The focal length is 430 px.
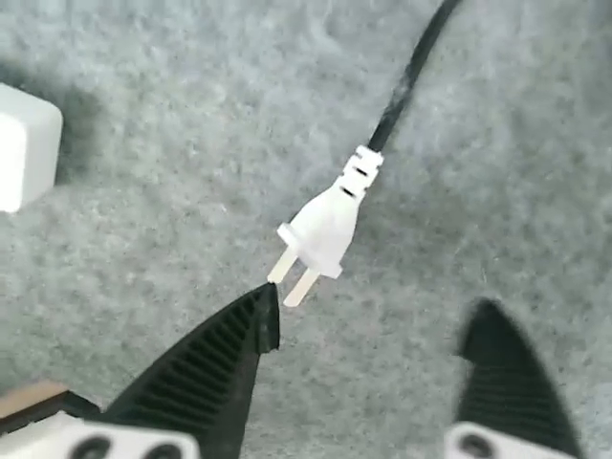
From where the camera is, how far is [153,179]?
139 millimetres

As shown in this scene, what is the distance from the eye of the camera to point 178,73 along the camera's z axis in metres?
0.126

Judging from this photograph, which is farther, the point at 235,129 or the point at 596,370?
the point at 596,370

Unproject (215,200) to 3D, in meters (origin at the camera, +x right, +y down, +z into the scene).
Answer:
(-0.033, -0.010, 0.142)

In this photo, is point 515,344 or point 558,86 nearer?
point 515,344

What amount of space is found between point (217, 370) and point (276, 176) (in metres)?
0.066

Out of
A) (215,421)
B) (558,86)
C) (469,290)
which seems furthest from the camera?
(469,290)

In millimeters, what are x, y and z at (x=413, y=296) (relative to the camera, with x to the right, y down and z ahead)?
(36, 24, 157)

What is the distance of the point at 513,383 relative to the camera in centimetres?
9.0

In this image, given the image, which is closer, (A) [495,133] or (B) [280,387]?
(A) [495,133]

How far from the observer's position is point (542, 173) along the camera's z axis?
139mm

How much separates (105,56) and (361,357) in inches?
5.28

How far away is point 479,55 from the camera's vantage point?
0.124 metres

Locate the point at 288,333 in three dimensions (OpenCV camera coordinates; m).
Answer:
(-0.010, 0.039, 0.164)

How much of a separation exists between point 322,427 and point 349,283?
71 mm

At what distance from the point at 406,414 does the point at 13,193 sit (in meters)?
0.162

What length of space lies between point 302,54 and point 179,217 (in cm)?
6.6

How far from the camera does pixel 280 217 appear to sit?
14.5 centimetres

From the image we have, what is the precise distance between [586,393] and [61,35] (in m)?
0.227

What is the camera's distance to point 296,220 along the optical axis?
0.142 metres

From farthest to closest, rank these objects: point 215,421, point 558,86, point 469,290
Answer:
point 469,290 > point 558,86 > point 215,421

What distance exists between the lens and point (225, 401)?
87mm

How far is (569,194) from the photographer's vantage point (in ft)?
0.465
